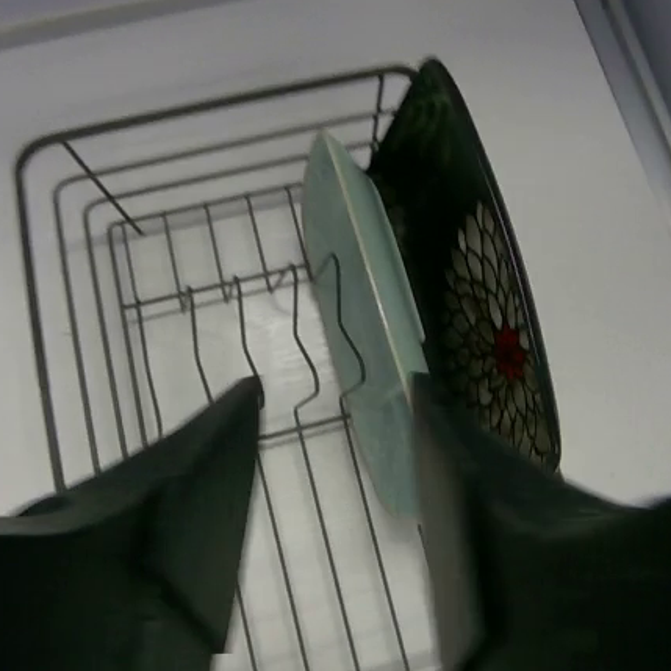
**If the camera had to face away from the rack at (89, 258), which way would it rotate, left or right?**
right

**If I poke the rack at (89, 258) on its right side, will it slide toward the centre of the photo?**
no

